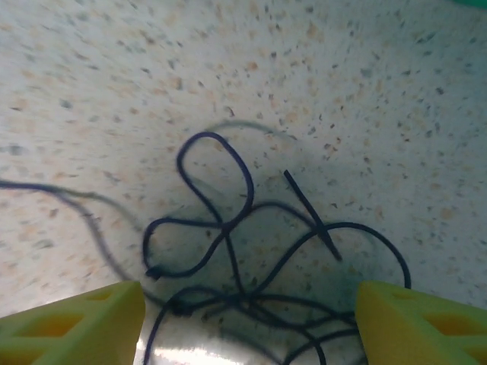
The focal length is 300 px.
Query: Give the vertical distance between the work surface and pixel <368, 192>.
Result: ~0 mm
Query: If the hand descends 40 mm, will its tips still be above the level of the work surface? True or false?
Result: false
